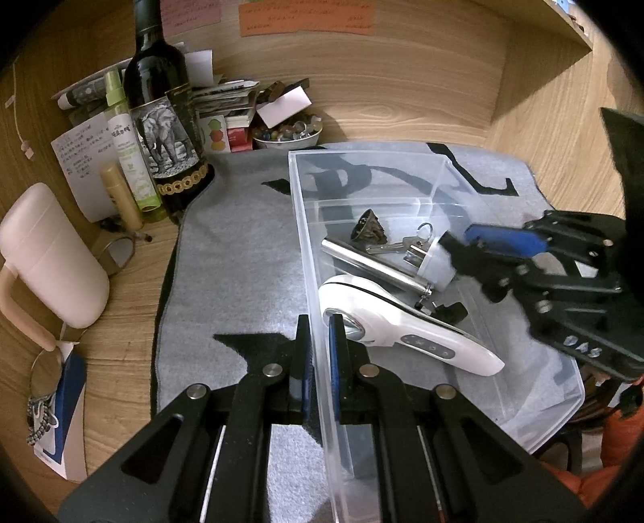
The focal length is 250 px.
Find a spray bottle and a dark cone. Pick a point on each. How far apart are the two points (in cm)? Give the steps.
Spray bottle: at (129, 149), depth ≈ 19.7 cm
Dark cone: at (370, 227), depth ≈ 21.6 cm
Gap across the image ≈ 28.2 cm
Depth gap = 21.6 - 19.7 = 1.9 cm
Distance = √(gap across the image² + depth gap²) = √(28.2² + 1.9²) = 28.3 cm
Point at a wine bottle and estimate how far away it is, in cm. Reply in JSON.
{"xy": [165, 117], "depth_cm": 17.0}
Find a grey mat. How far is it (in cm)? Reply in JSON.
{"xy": [238, 258], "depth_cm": 22.5}
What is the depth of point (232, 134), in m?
0.28
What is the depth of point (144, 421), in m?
0.13
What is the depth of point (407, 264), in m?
0.22
